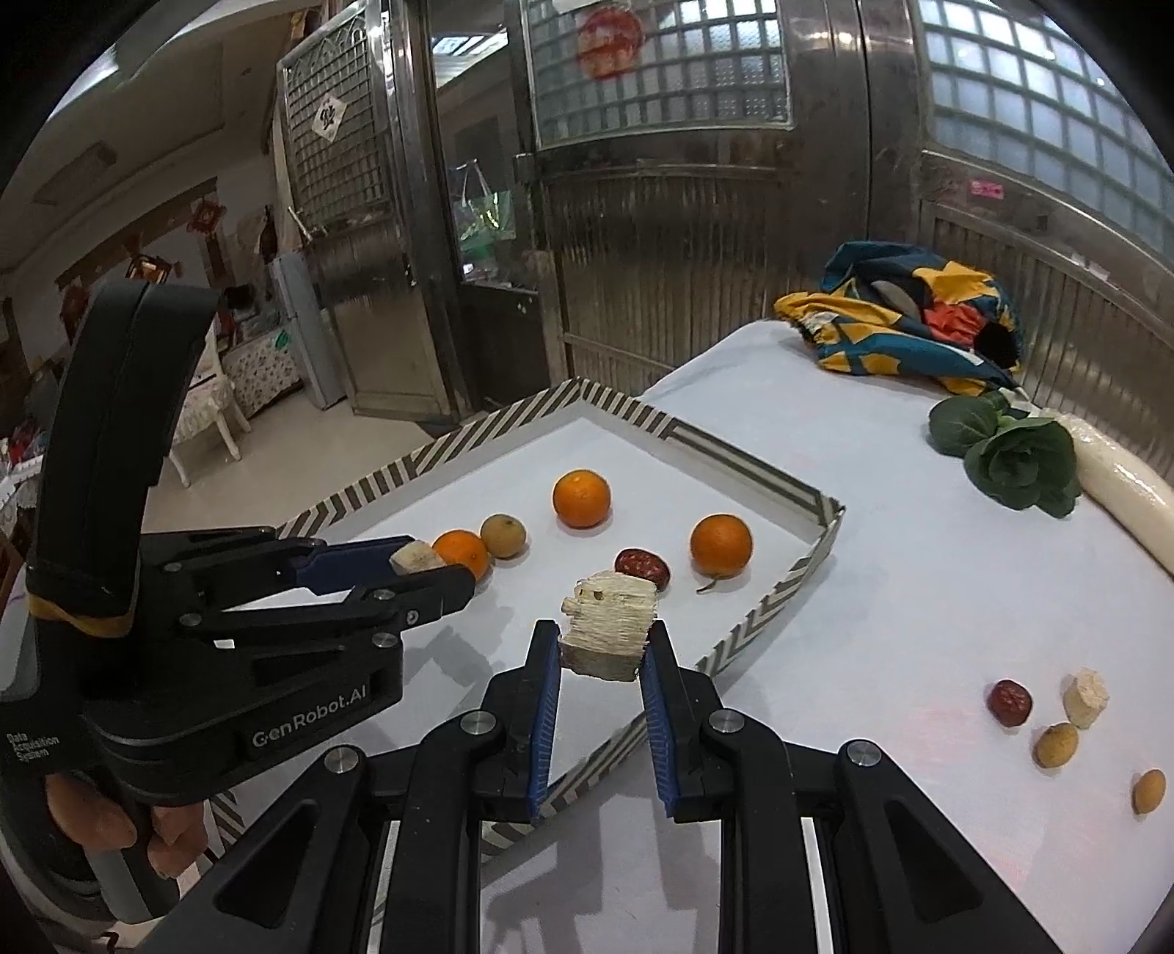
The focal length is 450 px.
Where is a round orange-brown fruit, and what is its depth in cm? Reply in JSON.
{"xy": [580, 498], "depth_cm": 25.3}
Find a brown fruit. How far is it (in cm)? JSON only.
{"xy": [503, 534], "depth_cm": 24.1}
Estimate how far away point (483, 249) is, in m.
1.678
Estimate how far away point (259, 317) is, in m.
3.333
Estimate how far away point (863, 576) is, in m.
0.221
